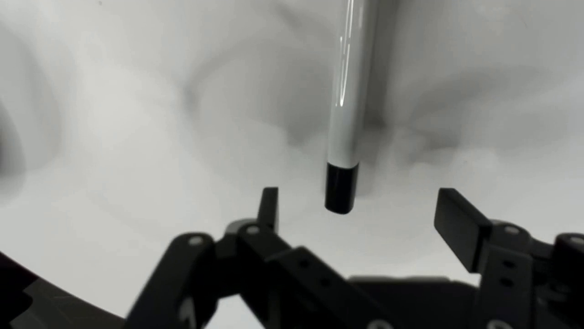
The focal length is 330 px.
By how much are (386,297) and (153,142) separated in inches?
7.45

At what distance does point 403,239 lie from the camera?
0.231 m

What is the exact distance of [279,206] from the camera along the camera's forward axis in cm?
23.5

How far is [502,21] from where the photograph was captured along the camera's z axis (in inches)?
5.99

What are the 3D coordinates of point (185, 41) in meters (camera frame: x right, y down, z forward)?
(-0.060, -0.069, 0.186)

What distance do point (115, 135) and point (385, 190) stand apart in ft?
0.607

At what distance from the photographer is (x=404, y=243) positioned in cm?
23.3

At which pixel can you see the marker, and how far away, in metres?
(345, 114), 0.182 metres

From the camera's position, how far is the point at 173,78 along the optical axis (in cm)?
19.9

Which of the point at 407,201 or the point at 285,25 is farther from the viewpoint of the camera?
the point at 407,201

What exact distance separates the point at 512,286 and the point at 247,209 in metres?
0.181

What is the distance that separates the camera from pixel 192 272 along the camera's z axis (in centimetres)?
9.6

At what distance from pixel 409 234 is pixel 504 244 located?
0.393 feet

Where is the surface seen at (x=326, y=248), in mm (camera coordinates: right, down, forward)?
(24, 61, 249)

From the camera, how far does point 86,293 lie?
1.137 ft

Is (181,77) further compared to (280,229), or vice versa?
(280,229)

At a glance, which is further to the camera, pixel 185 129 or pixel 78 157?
pixel 78 157

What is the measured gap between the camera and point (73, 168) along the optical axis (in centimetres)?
25.4
